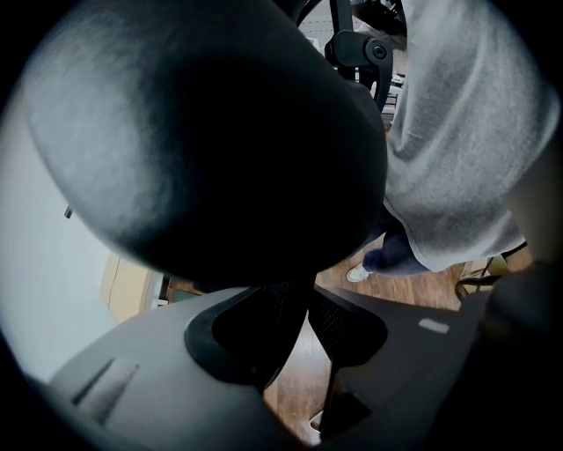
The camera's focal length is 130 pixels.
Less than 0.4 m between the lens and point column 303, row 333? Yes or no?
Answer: no
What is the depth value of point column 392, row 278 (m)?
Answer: roughly 0.771 m
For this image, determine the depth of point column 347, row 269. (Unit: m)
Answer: roughly 0.915 m
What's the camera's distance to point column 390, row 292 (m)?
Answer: roughly 0.734 m
